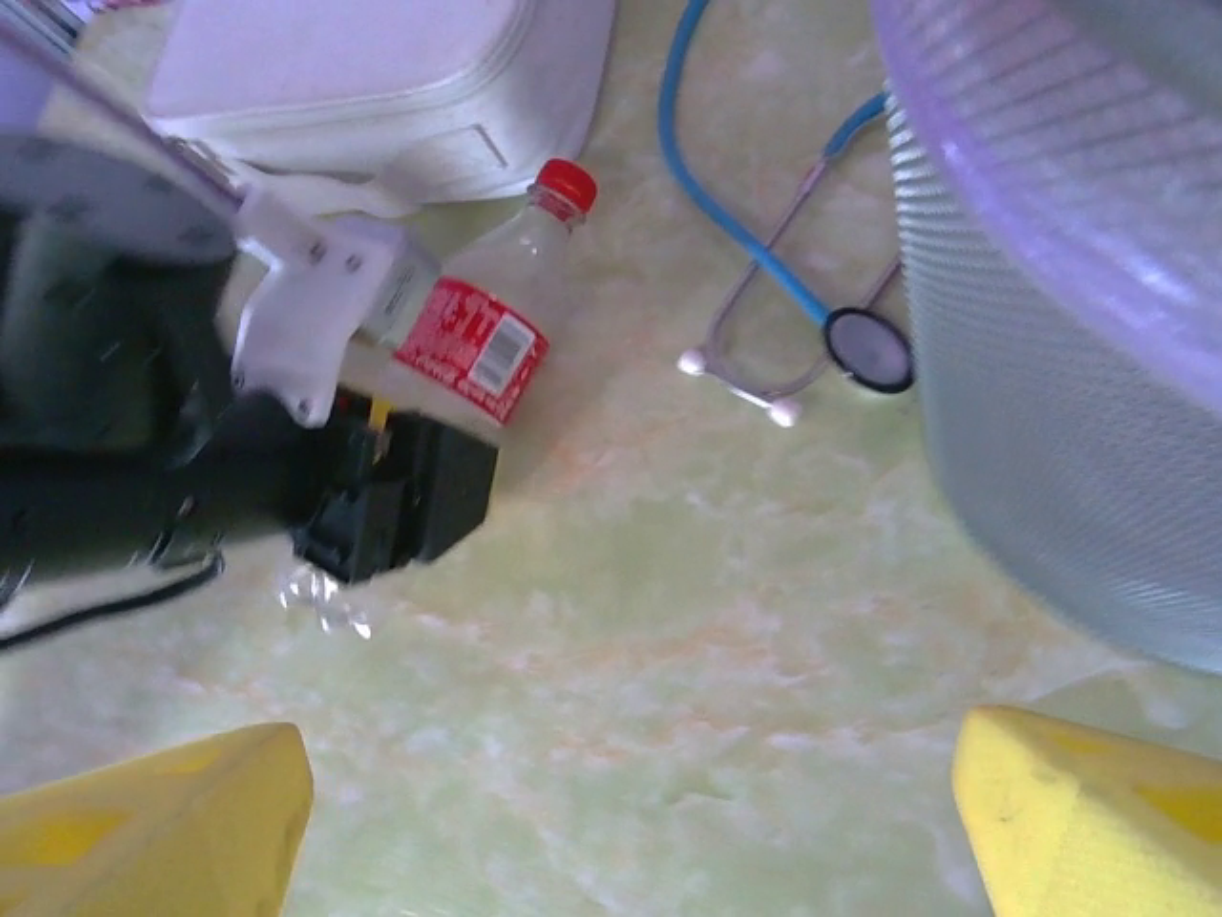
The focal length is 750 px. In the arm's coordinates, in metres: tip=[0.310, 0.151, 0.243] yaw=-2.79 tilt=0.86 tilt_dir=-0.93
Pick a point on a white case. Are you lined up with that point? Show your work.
White case: at (363, 77)
Where the gripper would land if lowered vertically: (816, 747)
Offset right in the picture ≈ -0.173 m
Offset up in the picture ≈ 0.316 m
Picture right, in the arm's axes = (cos(yaw), sin(yaw)) = (cos(-2.79), sin(-2.79)) = (-0.939, -0.344)
Picture up, in the arm's axes = (-sin(yaw), cos(yaw)) = (0.344, -0.939)
Move = offset right × picture right + offset up × picture up = -0.173 × (-0.939, -0.344) + 0.316 × (0.344, -0.939) = (0.271, -0.237) m
Goal = tip + move = (0.310, 0.151) + (0.271, -0.237) = (0.581, -0.086) m
Length of the move = √(0.271² + (-0.237)²) = 0.360 m
Lined up (within 0.02 m)? 0.360 ≥ 0.02, so no
